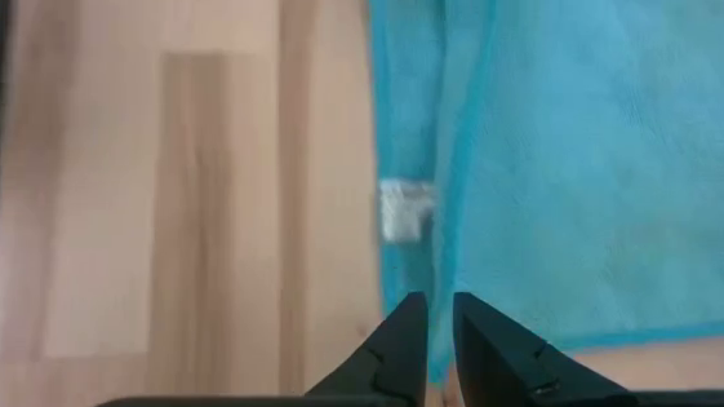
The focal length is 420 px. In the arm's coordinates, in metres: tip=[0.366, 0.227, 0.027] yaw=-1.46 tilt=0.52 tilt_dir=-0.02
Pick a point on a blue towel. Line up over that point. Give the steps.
Blue towel: pixel (596, 120)
Spot straight below the gripper: (418, 304)
Gap right in the image ≈ 0.073 m
Gap up in the image ≈ 0.072 m
Image right, in the arm's axes = (cos(yaw), sin(yaw)) = (cos(-1.46), sin(-1.46)) = (0.111, -0.994)
Image up, in the arm's axes = (-sin(yaw), cos(yaw)) = (0.994, 0.111)
Move = gap right × image right + gap up × image up = 0.073 × (0.111, -0.994) + 0.072 × (0.994, 0.111) = (0.080, -0.065) m
Goal = tip + move = (0.366, 0.227) + (0.080, -0.065) = (0.446, 0.162) m
Length of the move = √(0.080² + (-0.065)²) = 0.103 m
Lined up before the move (within 0.02 m)? 0.103 ≥ 0.02, so no
